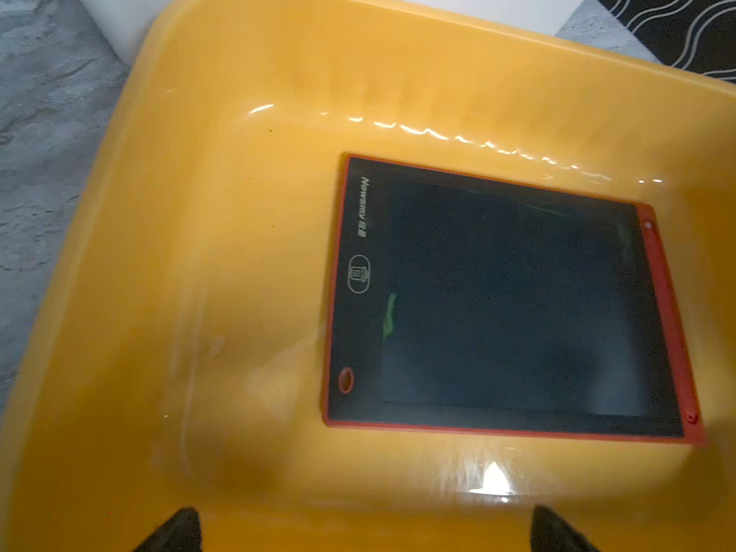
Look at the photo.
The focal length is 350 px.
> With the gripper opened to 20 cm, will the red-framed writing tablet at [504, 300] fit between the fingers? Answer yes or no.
yes
